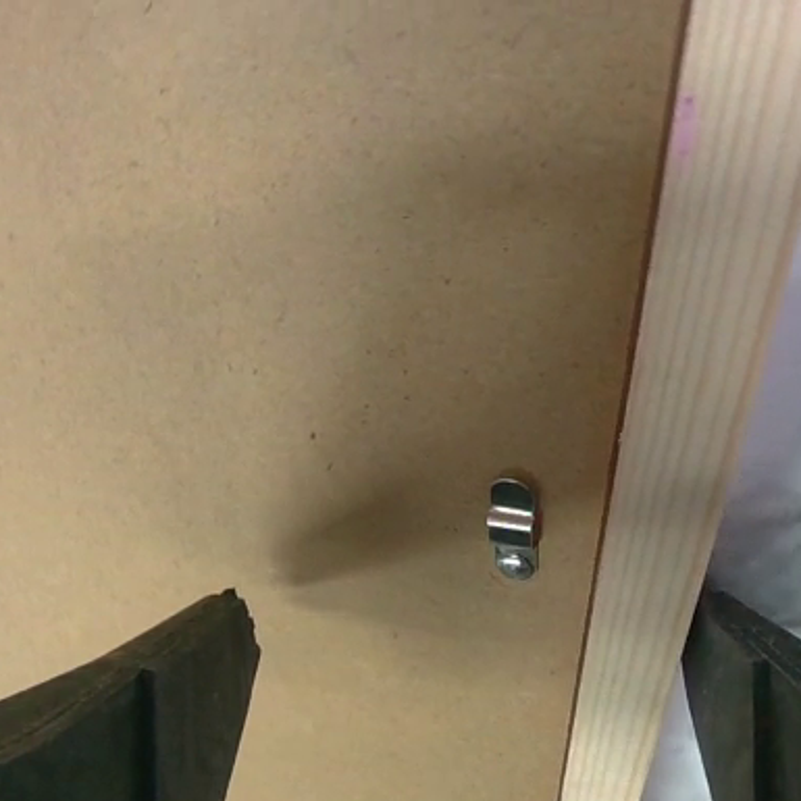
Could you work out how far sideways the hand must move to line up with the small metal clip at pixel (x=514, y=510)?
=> 9 mm right
